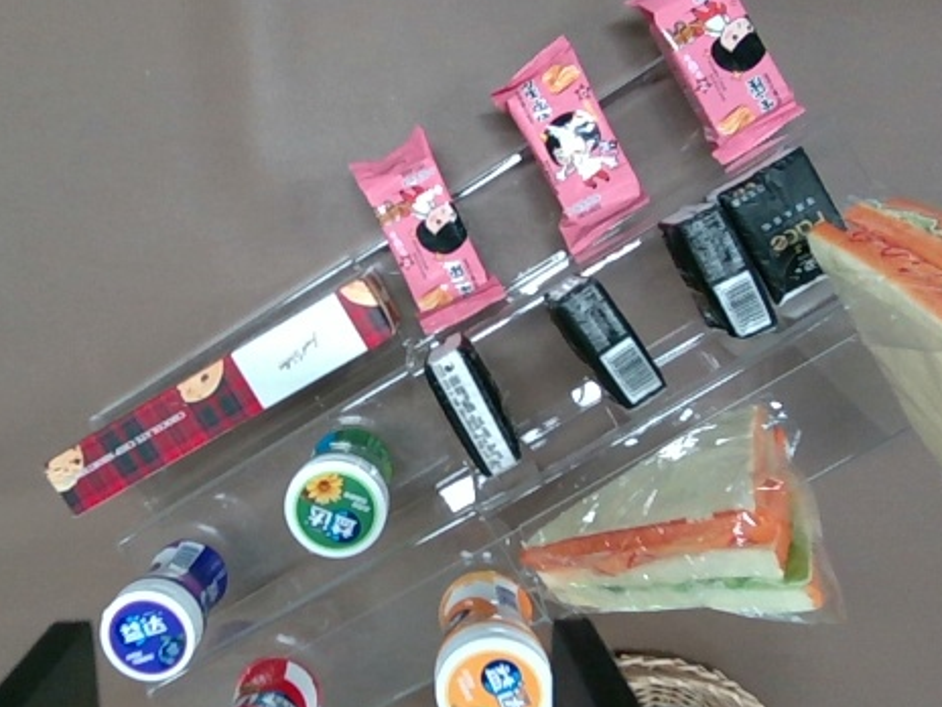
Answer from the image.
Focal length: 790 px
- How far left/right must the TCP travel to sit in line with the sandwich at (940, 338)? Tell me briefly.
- I'd say 23.8 centimeters to the right.
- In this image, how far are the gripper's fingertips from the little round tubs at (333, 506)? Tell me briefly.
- Close to 26.5 centimeters.
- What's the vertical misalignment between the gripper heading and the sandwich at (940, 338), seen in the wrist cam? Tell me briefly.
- Jog 4.1 centimeters up.
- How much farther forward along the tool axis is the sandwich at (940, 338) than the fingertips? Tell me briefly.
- Close to 16.9 centimeters.
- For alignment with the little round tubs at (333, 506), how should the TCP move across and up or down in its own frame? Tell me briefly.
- Go 1.6 centimeters to the left and 5.9 centimeters down.
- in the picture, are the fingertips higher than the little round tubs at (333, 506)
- No.
